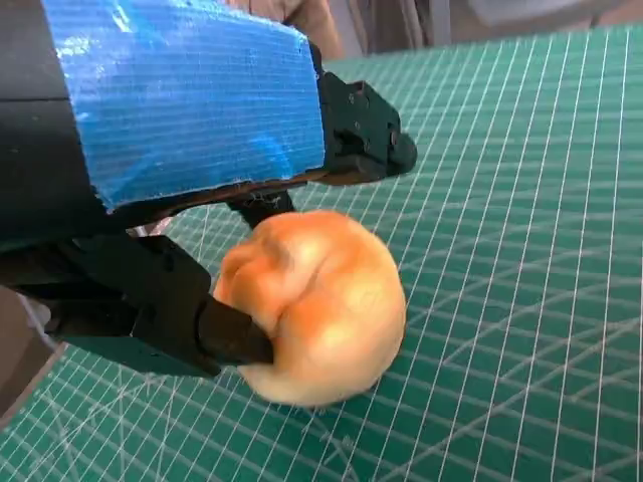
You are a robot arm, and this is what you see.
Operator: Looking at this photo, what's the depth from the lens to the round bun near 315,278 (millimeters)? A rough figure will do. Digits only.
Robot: 126
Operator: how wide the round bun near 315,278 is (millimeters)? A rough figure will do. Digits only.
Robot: 49
